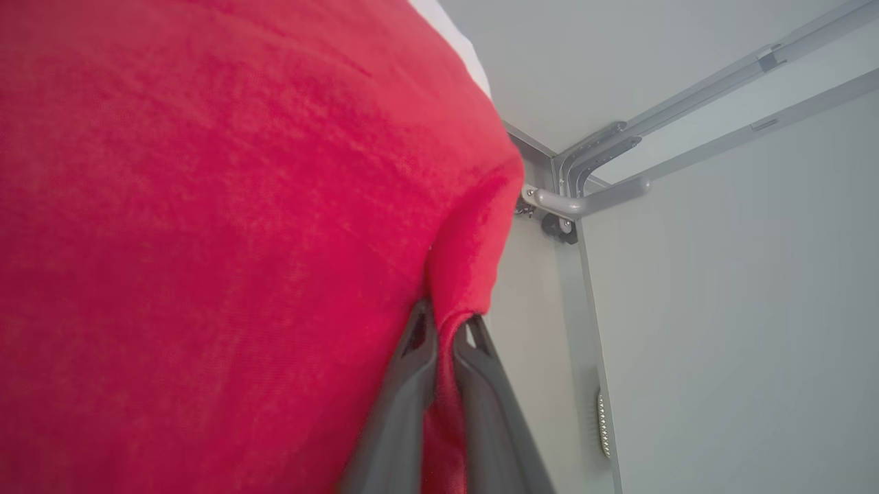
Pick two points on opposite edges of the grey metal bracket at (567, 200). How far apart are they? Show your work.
Physical size ≈ 20.7 cm
Endpoints: (528, 203), (639, 196)
Size in the image = √((639 − 528)² + (203 − 196)²) = 111 px
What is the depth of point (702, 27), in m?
0.49
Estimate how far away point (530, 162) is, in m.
0.82
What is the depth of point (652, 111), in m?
0.64
